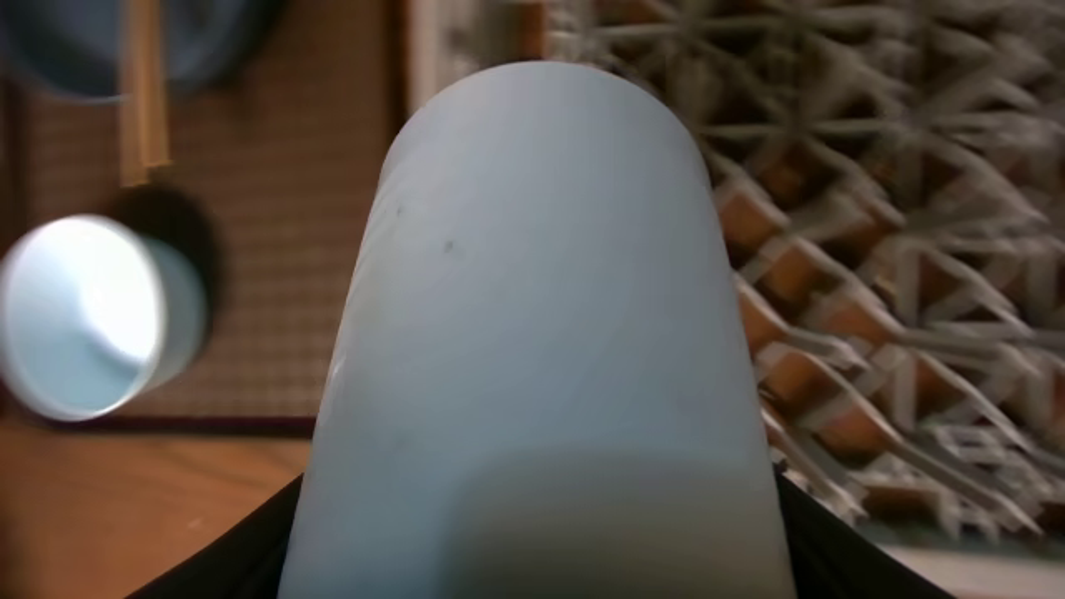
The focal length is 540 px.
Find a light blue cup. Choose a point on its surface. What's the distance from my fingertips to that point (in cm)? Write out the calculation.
Where the fingertips would meet: at (526, 495), depth ~ 9.5 cm
Light blue cup: at (102, 290), depth ~ 36.0 cm
Ahead = object depth - fingertip depth = 36.0 - 9.5 = 26.5 cm
Right of the fingertips ~ -28.6 cm
Down from the fingertips ~ -3.9 cm
Total distance = sqrt(ahead**2 + right**2 + down**2) = sqrt(26.5**2 + (-28.6)**2 + (-3.9)**2) = 39.2 cm
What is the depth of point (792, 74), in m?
0.266
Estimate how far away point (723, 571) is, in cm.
6.1
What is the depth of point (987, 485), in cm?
25.1
